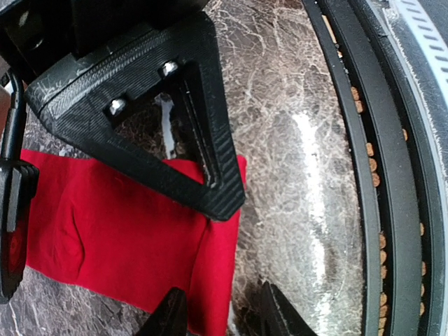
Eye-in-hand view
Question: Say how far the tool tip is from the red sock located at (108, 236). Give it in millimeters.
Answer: around 67 mm

